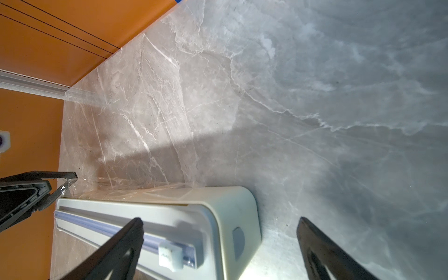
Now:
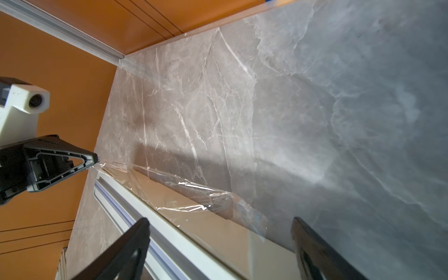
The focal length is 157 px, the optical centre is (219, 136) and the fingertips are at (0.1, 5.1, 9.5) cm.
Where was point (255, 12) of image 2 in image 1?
[169, 13]
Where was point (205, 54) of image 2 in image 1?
[138, 58]
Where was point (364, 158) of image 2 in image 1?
[254, 94]
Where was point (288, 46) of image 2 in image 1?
[194, 32]
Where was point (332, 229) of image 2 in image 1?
[248, 154]
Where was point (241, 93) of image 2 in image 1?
[171, 81]
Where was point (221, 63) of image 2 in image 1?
[152, 62]
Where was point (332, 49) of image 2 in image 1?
[221, 24]
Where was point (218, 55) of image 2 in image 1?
[148, 56]
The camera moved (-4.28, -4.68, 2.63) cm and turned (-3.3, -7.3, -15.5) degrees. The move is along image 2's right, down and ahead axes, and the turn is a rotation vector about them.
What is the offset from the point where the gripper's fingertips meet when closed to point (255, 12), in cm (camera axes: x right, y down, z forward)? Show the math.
In image 1: (169, 13)
Lens distortion: small, but non-square pixels can throw off triangulation
Depth ≈ 20.8 cm
Right of the camera ≈ 4.8 cm
Down from the camera ≈ -15.3 cm
Offset = (right, down, depth) - fingertips = (4.8, -15.3, 20.8) - (0.1, 5.1, 9.5) = (4.7, -20.4, 11.3) cm
Between the fingers? no
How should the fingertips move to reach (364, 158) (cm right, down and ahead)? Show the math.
In image 1: (254, 94)
Lens distortion: small
Corrected for the turn = (254, 94) rotated by (3.3, 7.3, 15.5) degrees = (288, 97)
Parallax in x = 288 - 364 = -76 px
Pixels from centre = 288 - 219 = 69 px
Depth = (focal length * move right - pixels from centre * move ahead) / parallax = (157 * (-4.28) - 69 * 2.63) / (-76) = (-671.96 - 181.47) / (-76) = -853.43 / (-76) = 11.2 cm
Right of the camera = (x - centre x) * depth / focal length = (364 - 219) * 11.2 / 157 = 10.3 cm
Down from the camera = (y - centre y) * depth / focal length = (158 - 136) * 11.2 / 157 = 1.6 cm
Offset = (right, down, depth) - fingertips = (10.3, 1.6, 11.2) - (0.1, 5.1, 9.5) = (10.2, -3.5, 1.7) cm
Between the fingers? no
